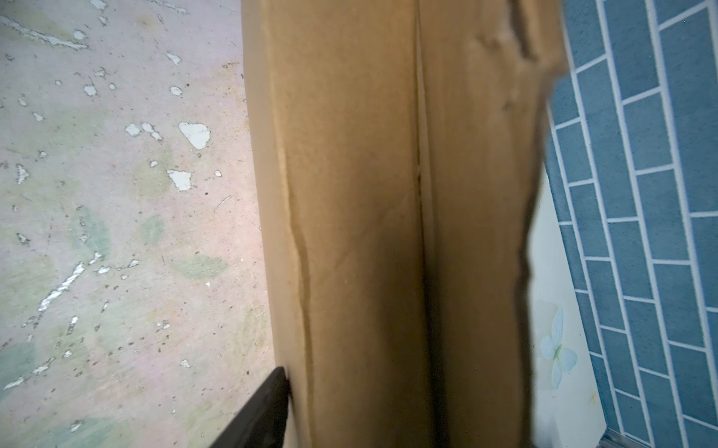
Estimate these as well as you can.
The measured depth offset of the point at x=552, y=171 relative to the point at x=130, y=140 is 26.2 cm.
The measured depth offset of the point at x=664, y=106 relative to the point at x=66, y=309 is 15.2 cm.
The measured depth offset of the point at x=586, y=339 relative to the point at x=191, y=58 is 29.3 cm.
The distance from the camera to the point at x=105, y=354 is 16.9 cm.
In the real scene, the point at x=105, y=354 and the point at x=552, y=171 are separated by 59.8 cm, point to point.
